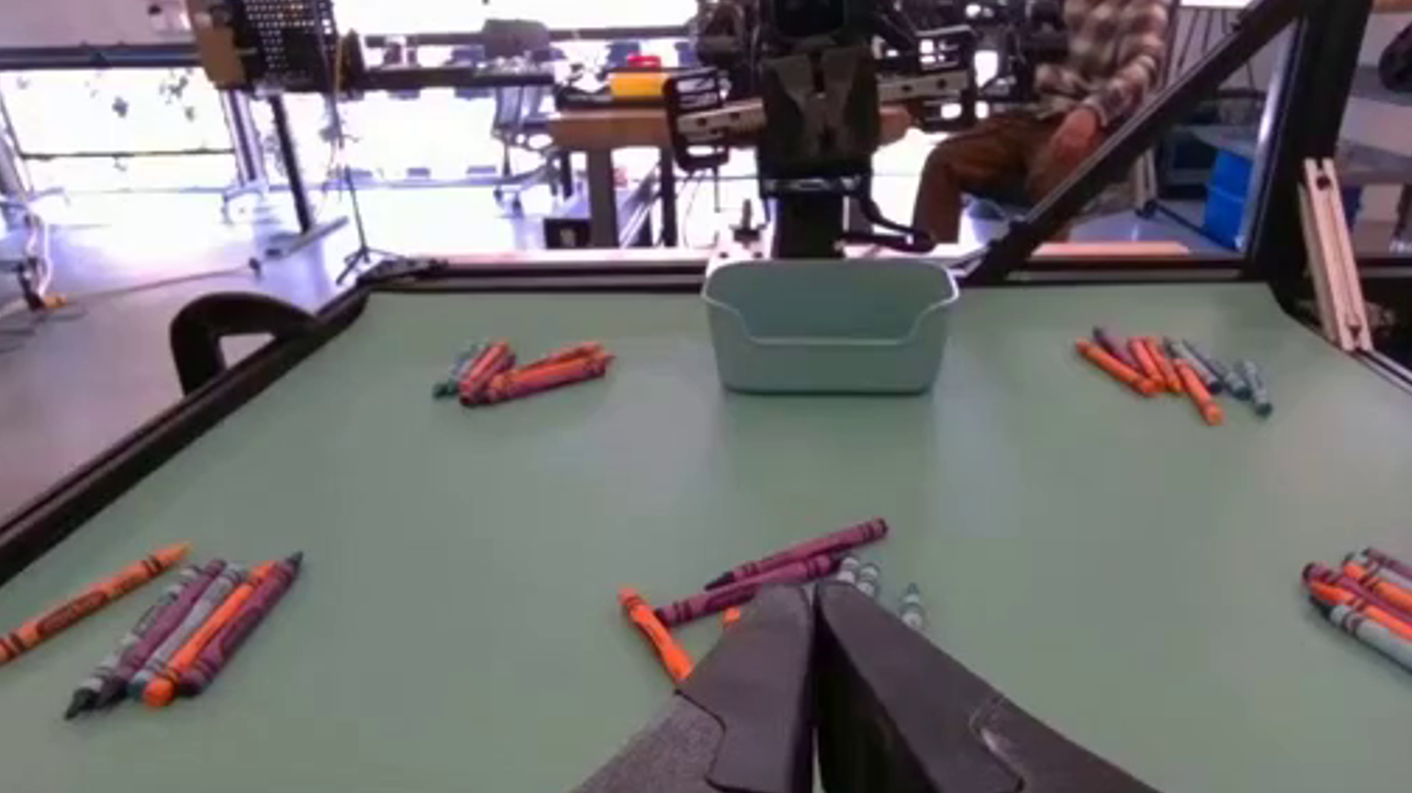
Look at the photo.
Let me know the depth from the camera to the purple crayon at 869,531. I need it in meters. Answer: approximately 0.412 meters
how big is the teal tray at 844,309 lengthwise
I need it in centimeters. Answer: approximately 14.2 centimeters
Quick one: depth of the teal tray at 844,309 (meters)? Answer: approximately 0.607 meters
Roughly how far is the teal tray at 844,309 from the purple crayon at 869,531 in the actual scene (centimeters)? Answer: approximately 23.8 centimeters
